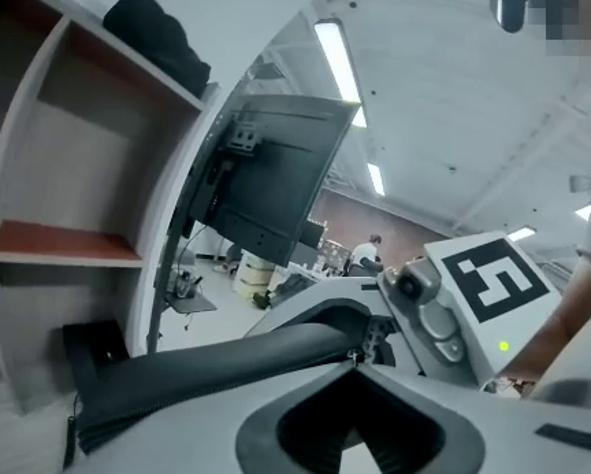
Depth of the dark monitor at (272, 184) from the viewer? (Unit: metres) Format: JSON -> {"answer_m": 0.834}
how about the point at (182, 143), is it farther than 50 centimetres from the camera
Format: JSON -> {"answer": false}
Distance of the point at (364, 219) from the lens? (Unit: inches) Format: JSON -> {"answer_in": 181.0}
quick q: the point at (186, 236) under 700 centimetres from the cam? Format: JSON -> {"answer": true}
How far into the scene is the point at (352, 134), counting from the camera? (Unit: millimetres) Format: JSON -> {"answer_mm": 2868}
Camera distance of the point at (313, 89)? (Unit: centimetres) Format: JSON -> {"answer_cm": 242.0}
